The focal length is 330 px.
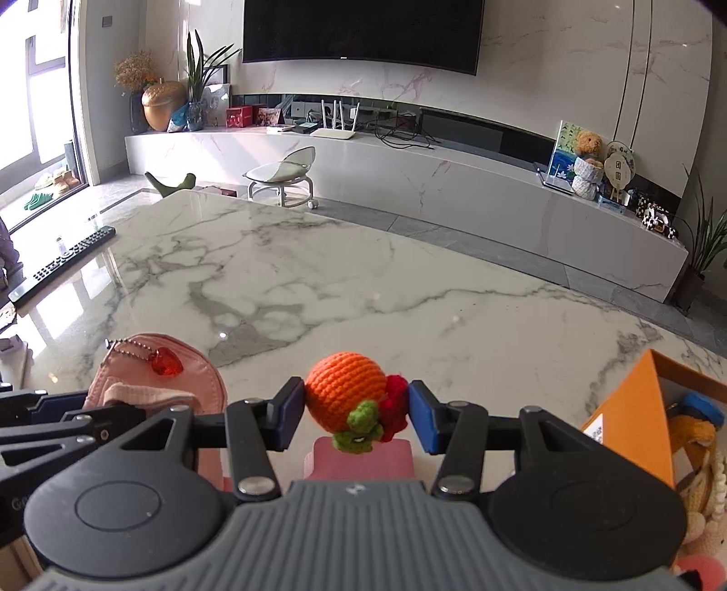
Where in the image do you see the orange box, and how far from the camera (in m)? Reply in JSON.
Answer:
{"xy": [636, 418], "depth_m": 0.155}

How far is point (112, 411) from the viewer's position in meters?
0.120

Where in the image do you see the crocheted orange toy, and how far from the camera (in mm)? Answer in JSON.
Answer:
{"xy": [350, 396], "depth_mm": 126}

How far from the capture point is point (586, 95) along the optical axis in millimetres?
1044

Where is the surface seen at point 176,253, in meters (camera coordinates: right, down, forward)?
(-0.256, -0.074, 0.429)

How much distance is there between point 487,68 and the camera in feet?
3.848

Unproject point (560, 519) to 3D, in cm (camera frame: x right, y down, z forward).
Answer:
(3.4, 3.6, 4.2)

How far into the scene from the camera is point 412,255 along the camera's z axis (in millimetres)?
458

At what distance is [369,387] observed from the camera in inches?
5.08

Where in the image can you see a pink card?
(364, 459)

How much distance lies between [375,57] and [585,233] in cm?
120.1

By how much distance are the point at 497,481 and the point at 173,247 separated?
1.599 feet

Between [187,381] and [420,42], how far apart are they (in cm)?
154.9

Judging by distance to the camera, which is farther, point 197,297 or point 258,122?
point 258,122

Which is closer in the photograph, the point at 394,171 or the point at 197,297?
the point at 197,297

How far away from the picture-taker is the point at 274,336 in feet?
1.060

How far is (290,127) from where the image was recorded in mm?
1558

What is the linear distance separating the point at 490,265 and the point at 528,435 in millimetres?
419

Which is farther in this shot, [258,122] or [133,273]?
[258,122]

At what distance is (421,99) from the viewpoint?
1382 millimetres
